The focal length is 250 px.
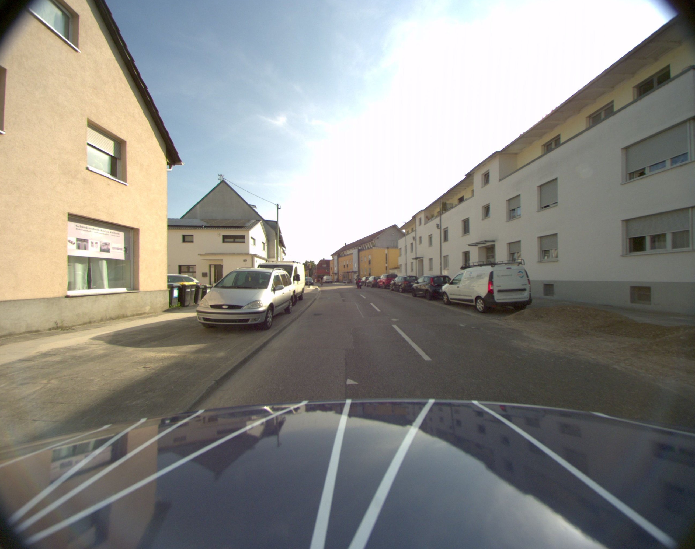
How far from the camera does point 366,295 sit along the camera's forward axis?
62.8 feet

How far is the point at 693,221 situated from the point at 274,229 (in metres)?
30.1

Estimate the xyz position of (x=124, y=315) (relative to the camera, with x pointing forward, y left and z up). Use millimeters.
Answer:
(7760, 7018, -1304)

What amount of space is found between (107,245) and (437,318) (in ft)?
36.1

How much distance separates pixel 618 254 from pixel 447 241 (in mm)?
14692

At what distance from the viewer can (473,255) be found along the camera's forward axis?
1927cm

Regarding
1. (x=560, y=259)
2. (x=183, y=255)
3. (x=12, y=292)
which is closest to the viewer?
(x=12, y=292)

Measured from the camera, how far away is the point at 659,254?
8.33 m

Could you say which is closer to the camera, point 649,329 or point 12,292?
point 12,292

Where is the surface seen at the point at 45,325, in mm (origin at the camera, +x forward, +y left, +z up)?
(5785, 7070, -1208)

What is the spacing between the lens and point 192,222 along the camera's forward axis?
23.1 m

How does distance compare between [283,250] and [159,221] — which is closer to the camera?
[159,221]

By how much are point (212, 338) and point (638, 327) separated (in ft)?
37.2

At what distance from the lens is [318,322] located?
28.9 feet

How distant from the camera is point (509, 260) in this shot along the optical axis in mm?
15449

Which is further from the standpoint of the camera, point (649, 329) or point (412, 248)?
point (412, 248)

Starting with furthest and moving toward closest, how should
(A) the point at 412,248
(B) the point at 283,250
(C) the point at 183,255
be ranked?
(B) the point at 283,250, (A) the point at 412,248, (C) the point at 183,255

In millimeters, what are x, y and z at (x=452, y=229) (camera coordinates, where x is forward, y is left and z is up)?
(22682, -9761, 4178)

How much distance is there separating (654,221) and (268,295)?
13226mm

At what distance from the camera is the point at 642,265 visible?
8.64 metres

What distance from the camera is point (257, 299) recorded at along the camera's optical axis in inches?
251

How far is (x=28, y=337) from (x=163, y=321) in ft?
9.81

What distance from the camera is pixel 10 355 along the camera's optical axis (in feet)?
15.2
